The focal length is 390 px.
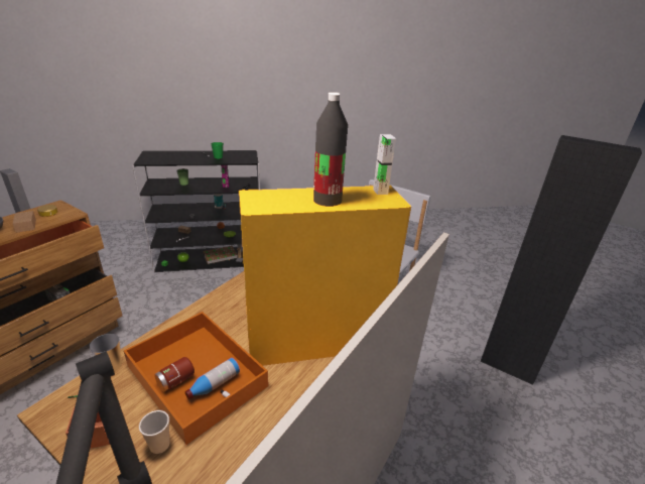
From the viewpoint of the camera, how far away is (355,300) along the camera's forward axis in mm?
1323

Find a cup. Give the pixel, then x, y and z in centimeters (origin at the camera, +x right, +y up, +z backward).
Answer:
(107, 344), at (-74.2, -35.3, -134.1)

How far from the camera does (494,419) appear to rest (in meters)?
2.028

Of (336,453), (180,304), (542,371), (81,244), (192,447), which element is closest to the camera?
(336,453)

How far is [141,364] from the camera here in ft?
4.452

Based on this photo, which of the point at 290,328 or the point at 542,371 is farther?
the point at 542,371

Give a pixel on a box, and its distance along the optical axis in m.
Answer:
(384, 163), 1.202 m

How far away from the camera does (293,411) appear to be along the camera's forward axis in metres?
0.715

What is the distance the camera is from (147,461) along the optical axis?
3.516ft

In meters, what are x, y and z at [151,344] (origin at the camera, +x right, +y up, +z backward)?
(-0.607, -0.363, -1.381)

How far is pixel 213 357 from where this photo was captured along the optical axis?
1.401 metres

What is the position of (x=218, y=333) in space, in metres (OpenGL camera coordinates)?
(-0.389, -0.340, -1.448)

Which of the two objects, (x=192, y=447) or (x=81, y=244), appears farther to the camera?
(x=81, y=244)

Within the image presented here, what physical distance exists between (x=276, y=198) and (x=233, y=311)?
0.653 m

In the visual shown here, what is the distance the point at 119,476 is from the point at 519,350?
2045 mm

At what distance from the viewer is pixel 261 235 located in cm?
112.1

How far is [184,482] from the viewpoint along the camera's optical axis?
1.029m

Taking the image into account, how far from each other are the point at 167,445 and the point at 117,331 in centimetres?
158.6

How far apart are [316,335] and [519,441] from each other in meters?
1.324

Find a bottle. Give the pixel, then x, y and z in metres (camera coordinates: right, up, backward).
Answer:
(214,378), at (-0.349, -0.440, -1.254)
